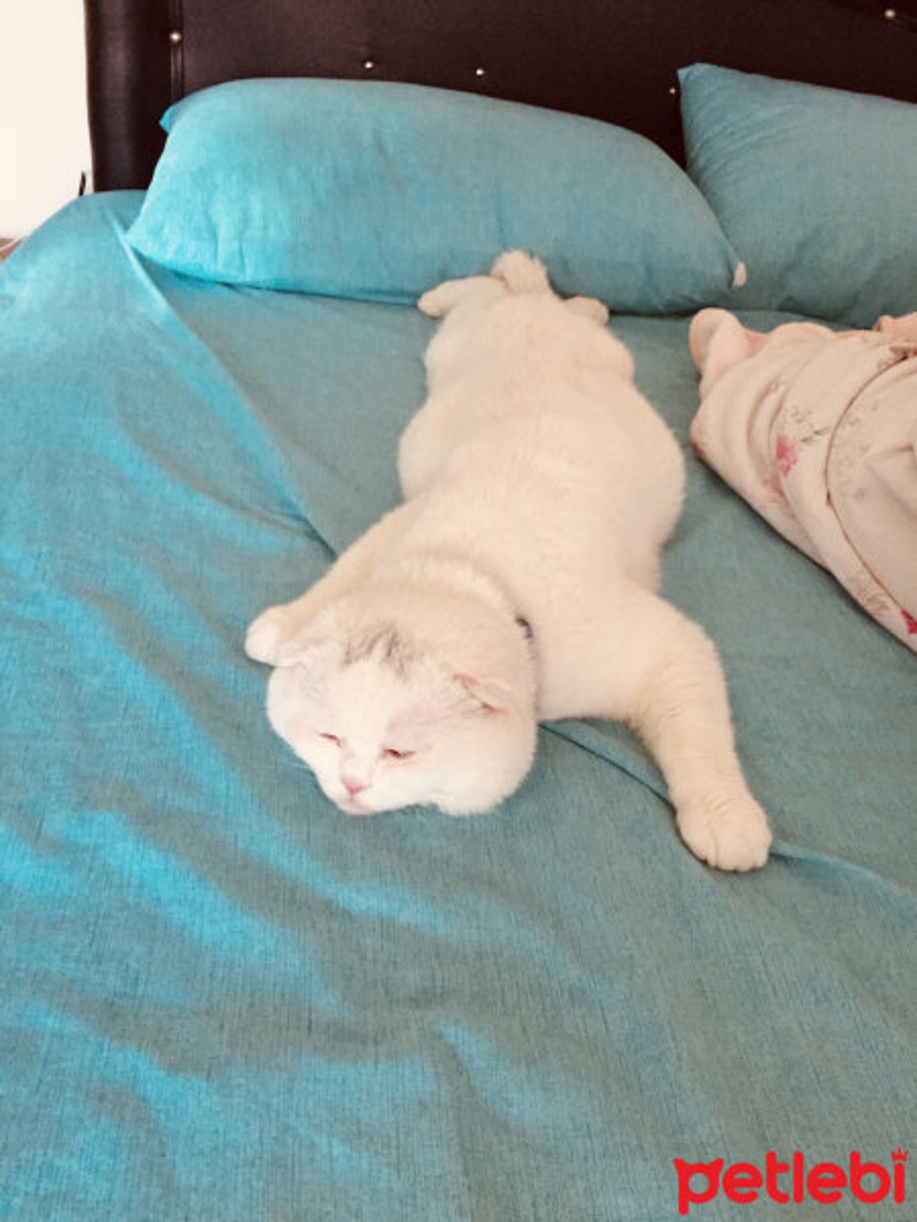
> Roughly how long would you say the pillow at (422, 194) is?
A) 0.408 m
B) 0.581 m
B) 0.581 m
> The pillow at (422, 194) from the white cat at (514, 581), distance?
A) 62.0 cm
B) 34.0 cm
A) 62.0 cm
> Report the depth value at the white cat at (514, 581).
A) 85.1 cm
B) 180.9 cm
A) 85.1 cm
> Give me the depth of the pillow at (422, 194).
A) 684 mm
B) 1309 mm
B) 1309 mm
